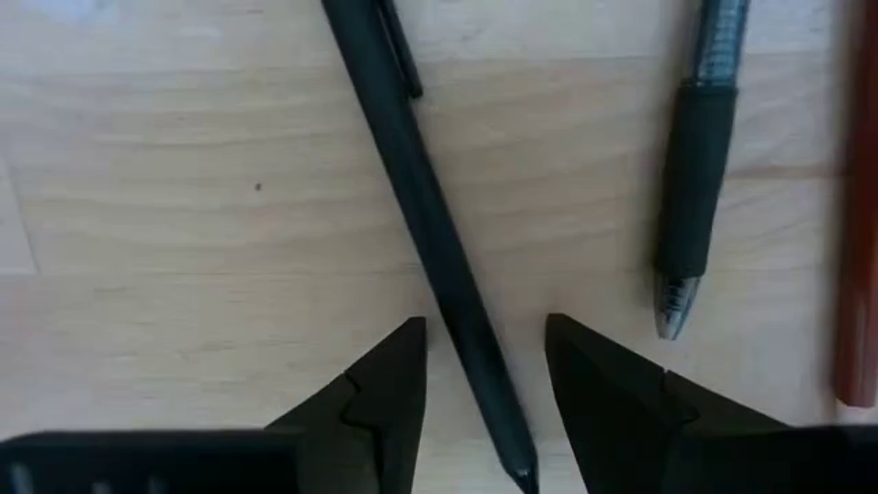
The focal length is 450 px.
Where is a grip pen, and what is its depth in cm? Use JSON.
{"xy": [700, 180], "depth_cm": 9.3}
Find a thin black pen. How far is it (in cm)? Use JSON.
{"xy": [427, 206], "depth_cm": 10.0}
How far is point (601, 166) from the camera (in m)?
0.099
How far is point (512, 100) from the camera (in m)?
0.097
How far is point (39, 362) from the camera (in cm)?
12.5
